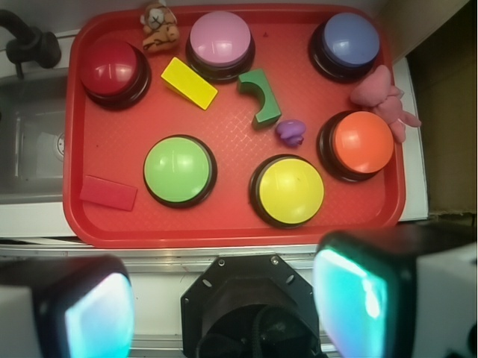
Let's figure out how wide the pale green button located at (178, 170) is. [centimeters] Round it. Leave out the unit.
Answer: 8
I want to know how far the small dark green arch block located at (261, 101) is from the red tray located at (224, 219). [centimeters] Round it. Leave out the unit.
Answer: 15
